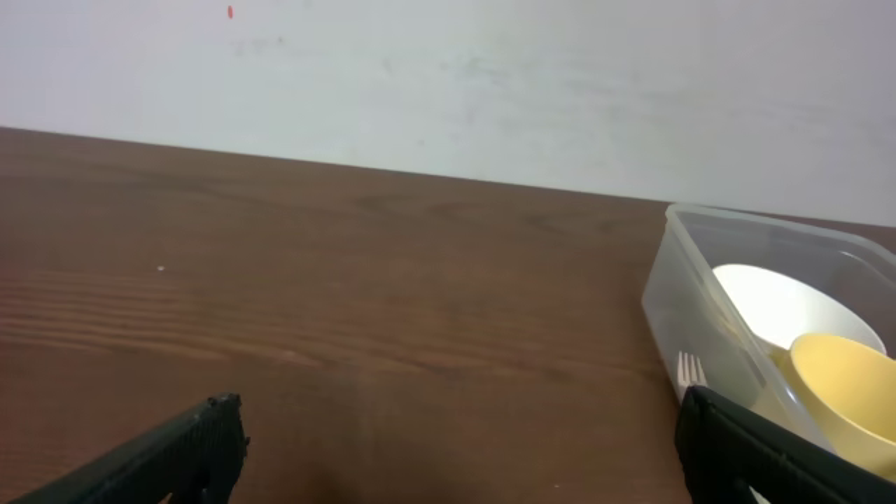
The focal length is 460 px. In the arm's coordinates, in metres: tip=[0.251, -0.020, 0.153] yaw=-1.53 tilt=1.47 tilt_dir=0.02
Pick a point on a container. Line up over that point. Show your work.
Container: pixel (672, 280)
Where the gripper would land: below the picture
Offset right in the picture: about 0.191 m
Offset up in the picture: about 0.225 m
Picture right, in the arm's axes = (cos(yaw), sin(yaw)) = (cos(-1.53), sin(-1.53)) = (0.041, -0.999)
Picture up, in the arm's axes = (-sin(yaw), cos(yaw)) = (0.999, 0.041)
Move = offset right * picture right + offset up * picture up = 0.191 * (0.041, -0.999) + 0.225 * (0.999, 0.041) = (0.233, -0.182) m
Target = tip + move = (0.251, -0.020) + (0.233, -0.182) = (0.484, -0.202) m
Length of the move = sqrt(0.233^2 + (-0.182)^2) = 0.296 m
Lined up before moving (within 0.02 m)? 0.296 >= 0.02, so no
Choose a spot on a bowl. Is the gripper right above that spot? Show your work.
Bowl: pixel (784, 300)
Where the gripper would land: below the picture
Offset right in the picture: about 0.301 m
Offset up in the picture: about 0.236 m
Picture right, in the arm's axes = (cos(yaw), sin(yaw)) = (cos(-1.53), sin(-1.53)) = (0.041, -0.999)
Picture up, in the arm's axes = (-sin(yaw), cos(yaw)) = (0.999, 0.041)
Move = offset right * picture right + offset up * picture up = 0.301 * (0.041, -0.999) + 0.236 * (0.999, 0.041) = (0.248, -0.291) m
Target = tip + move = (0.251, -0.020) + (0.248, -0.291) = (0.499, -0.311) m
Length of the move = sqrt(0.248^2 + (-0.291)^2) = 0.382 m
Lined up (within 0.02 m)? 0.382 >= 0.02, so no
